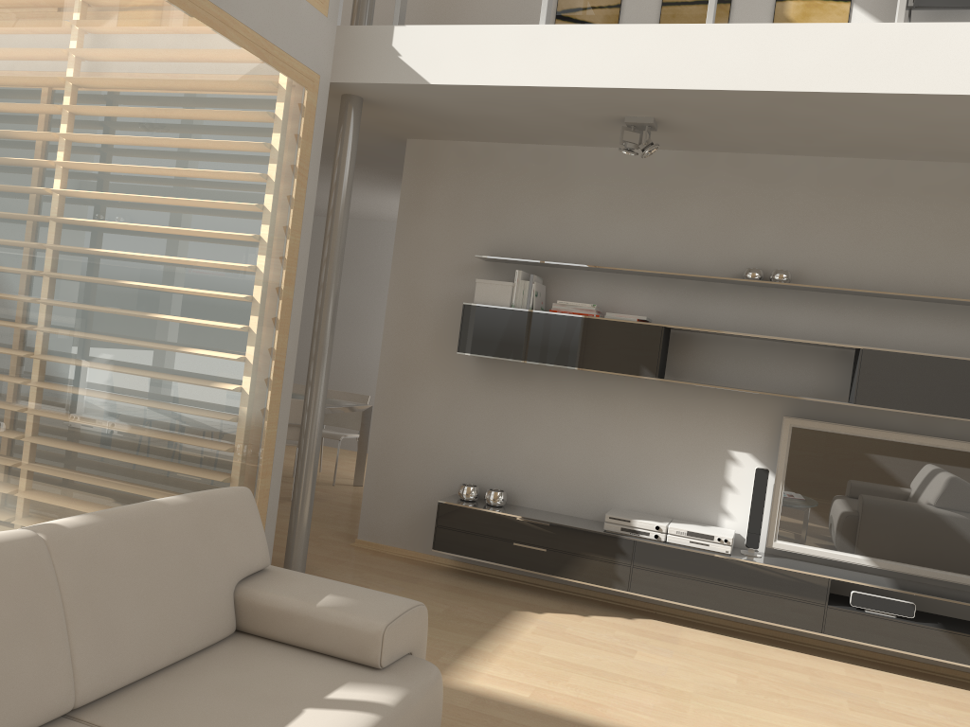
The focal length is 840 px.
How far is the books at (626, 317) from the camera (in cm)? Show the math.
Endpoints: (604, 315), (648, 320)
Real span: about 25.6 cm
Span in the image = sqrt((648 - 604)^2 + (320 - 315)^2) = 44 px
Depth = focal length * real span / span in the image = 840 * 25.6 / 44 = 488.7 cm
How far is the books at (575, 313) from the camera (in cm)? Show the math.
Endpoints: (550, 309), (601, 315)
Real span: about 29.9 cm
Span in the image = sqrt((601 - 550)^2 + (315 - 309)^2) = 51 px
Depth = focal length * real span / span in the image = 840 * 29.9 / 51 = 492.5 cm
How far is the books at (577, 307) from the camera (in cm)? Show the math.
Endpoints: (552, 305), (597, 308)
Real span: about 26.6 cm
Span in the image = sqrt((597 - 552)^2 + (308 - 305)^2) = 45 px
Depth = focal length * real span / span in the image = 840 * 26.6 / 45 = 496.5 cm
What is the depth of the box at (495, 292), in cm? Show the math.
Endpoints: (475, 291), (512, 294)
Real span: about 22.8 cm
Span in the image = sqrt((512 - 475)^2 + (294 - 291)^2) = 37 px
Depth = focal length * real span / span in the image = 840 * 22.8 / 37 = 517.6 cm
